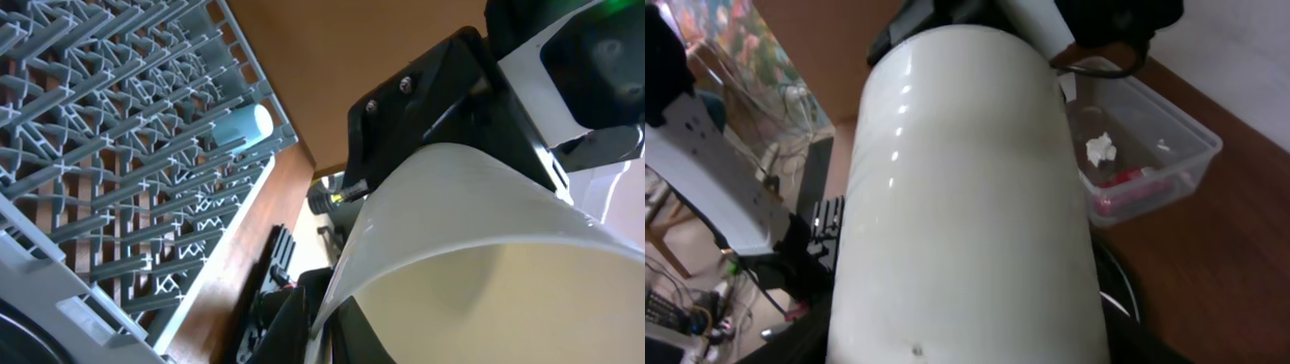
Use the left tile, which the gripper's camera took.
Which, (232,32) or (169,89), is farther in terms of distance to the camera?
(232,32)

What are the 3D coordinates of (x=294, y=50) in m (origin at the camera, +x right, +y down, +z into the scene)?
(-0.072, -0.335, 0.867)

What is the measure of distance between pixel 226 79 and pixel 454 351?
2.055 ft

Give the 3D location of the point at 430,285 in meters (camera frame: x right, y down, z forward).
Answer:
(0.041, 0.039, 0.127)

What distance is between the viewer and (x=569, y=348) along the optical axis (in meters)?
0.099

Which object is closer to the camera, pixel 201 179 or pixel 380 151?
pixel 380 151

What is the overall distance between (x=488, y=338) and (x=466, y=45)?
112mm

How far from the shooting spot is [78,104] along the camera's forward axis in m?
0.383

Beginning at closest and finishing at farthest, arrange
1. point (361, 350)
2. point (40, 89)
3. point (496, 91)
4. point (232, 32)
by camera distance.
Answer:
point (361, 350)
point (496, 91)
point (40, 89)
point (232, 32)

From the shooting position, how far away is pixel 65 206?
34.8 centimetres

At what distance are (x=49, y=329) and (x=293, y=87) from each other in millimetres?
753

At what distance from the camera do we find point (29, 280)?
0.843ft

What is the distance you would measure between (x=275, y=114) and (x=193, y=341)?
0.451 meters

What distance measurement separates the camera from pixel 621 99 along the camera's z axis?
12.9 cm

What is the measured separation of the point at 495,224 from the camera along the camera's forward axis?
0.063m

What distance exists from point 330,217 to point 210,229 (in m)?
2.566

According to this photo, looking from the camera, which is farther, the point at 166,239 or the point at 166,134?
the point at 166,134

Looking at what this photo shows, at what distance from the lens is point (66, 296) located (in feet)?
0.861

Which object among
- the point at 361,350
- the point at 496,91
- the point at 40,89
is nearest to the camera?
the point at 361,350

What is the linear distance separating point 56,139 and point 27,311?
0.170 meters

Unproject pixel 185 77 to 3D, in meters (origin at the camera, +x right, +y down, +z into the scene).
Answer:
(-0.227, -0.174, 0.562)

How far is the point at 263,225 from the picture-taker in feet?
2.229

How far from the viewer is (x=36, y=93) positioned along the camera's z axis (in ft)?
1.116
